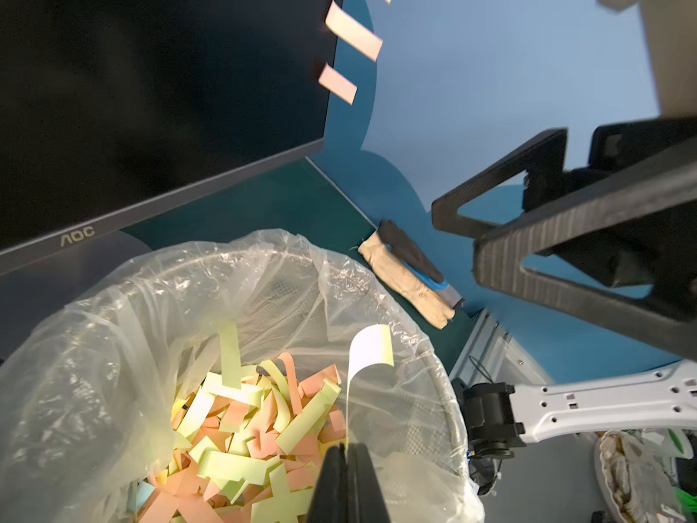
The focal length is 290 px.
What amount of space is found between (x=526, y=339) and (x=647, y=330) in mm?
676

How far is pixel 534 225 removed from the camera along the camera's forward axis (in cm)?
9.3

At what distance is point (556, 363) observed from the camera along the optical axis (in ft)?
2.122

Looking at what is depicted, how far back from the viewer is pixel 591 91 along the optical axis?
17.50 inches

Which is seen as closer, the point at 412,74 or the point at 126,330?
the point at 126,330

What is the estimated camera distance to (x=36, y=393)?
12.0 cm

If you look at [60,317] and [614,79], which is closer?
[60,317]

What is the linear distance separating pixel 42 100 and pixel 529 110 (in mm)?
587

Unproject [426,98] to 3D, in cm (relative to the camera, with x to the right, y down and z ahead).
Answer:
(14.9, -28.6, 57.8)

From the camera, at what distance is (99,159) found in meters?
0.210

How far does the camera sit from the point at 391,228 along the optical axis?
0.675 metres

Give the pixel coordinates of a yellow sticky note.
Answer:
[369, 353]

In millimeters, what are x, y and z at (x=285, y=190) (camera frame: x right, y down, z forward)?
(-131, -135, 623)

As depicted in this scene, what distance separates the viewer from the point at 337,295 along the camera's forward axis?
224 mm

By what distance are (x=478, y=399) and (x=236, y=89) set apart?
0.454m

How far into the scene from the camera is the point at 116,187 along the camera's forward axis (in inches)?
8.90

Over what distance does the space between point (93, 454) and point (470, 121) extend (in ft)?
2.063

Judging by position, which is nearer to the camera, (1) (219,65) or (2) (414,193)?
(1) (219,65)
